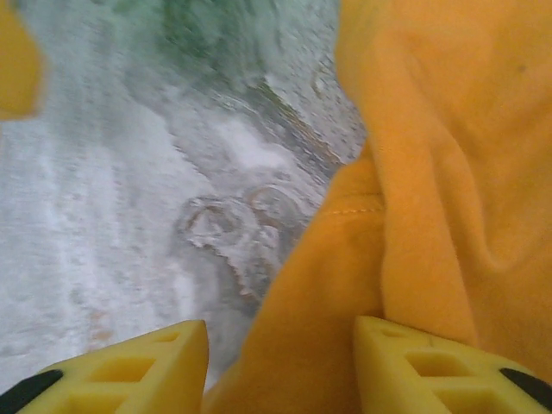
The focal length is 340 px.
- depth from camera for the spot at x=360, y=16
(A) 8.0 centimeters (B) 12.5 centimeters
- B
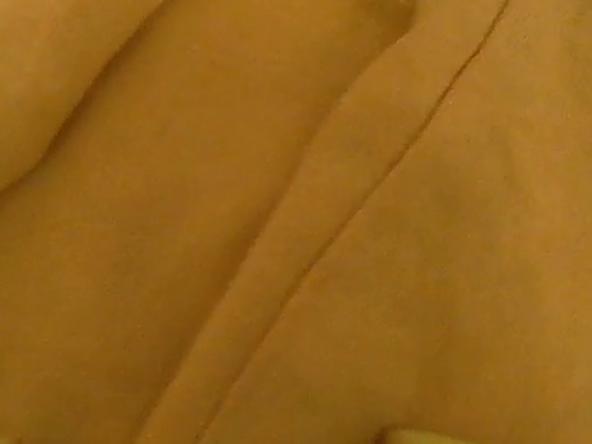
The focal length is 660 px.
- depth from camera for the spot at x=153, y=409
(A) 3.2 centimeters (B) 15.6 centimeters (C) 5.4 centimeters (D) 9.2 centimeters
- D
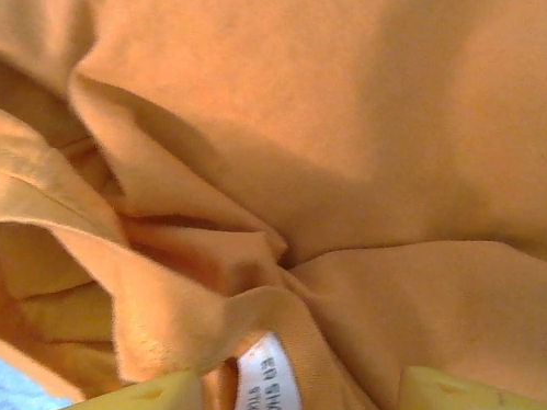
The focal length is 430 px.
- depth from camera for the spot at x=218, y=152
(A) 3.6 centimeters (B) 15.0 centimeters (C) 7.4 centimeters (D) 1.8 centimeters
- B
